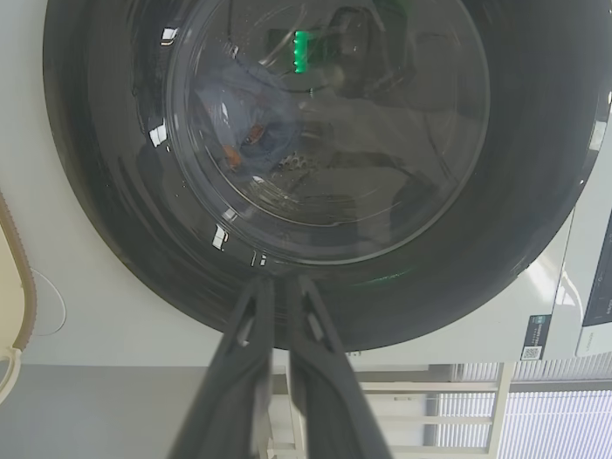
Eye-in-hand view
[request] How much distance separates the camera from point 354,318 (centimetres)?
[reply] It's about 45.0 cm away.
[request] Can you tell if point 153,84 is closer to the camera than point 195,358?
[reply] yep
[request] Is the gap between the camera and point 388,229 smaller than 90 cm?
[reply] yep
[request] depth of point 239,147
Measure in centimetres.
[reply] Looks like 42.2 cm.
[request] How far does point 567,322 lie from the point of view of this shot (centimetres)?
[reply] Somewhere near 49.4 cm.
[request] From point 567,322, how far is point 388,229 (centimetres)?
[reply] Looks like 25.0 cm.
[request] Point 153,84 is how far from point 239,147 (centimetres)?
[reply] Best guess: 9.7 cm.
